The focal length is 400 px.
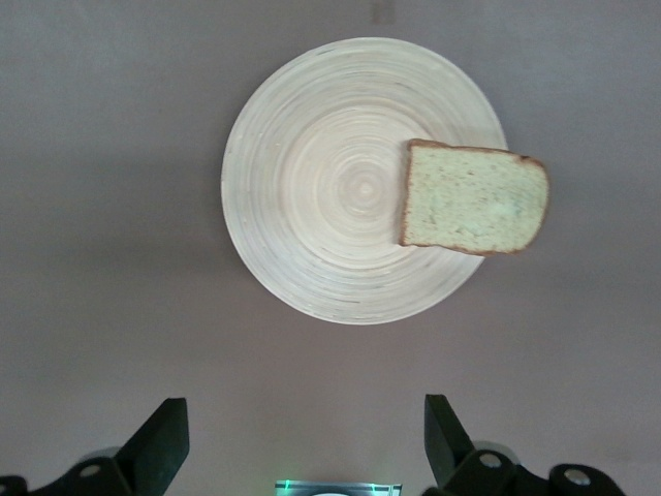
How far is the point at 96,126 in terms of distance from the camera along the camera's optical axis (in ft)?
1.404

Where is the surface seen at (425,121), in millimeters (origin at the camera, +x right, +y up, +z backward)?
(96, 137, -419)

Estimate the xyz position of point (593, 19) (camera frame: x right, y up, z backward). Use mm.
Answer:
(263, 236, -402)

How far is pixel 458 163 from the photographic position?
40.8cm

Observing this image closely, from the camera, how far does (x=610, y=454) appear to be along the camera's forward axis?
0.597 metres

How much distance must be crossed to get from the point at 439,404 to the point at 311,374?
1.393 ft

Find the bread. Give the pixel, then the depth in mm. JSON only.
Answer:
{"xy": [472, 198], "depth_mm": 415}

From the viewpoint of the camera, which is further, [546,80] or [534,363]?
[534,363]

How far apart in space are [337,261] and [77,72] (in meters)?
0.339

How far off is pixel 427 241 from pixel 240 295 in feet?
0.778

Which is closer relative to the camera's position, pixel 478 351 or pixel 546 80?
pixel 546 80

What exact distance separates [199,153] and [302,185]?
11.9 centimetres

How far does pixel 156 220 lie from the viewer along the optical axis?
0.465m

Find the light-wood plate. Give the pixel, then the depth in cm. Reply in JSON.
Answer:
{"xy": [321, 207], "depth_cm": 45.6}

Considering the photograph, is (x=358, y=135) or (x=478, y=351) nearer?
(x=358, y=135)

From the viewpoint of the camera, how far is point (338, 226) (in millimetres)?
465

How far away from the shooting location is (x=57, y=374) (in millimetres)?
533

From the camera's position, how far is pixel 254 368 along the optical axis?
1.758 ft

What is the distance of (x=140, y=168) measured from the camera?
0.445 metres
